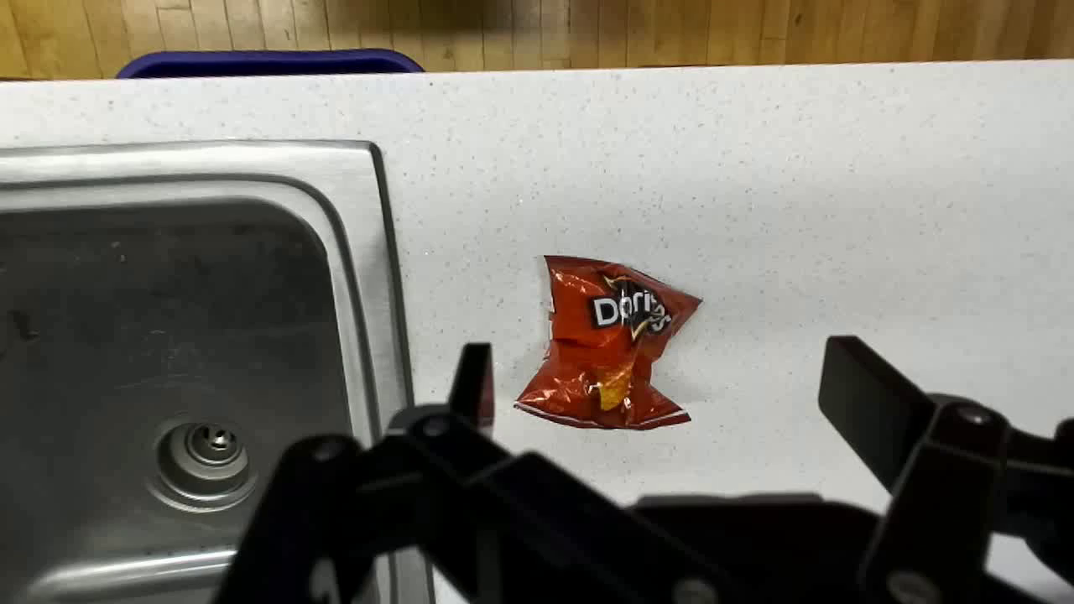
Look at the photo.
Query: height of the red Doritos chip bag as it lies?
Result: 3.1 inches
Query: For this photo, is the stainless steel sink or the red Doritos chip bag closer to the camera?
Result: The red Doritos chip bag
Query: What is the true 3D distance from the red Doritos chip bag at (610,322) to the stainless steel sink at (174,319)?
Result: 16.0 inches
